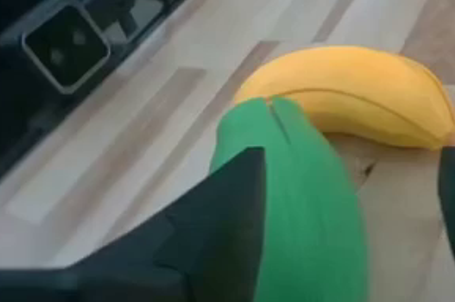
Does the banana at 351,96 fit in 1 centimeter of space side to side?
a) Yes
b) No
b
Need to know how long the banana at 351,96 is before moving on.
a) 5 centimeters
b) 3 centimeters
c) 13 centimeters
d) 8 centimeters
d
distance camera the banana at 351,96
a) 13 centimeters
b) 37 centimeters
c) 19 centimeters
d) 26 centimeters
c
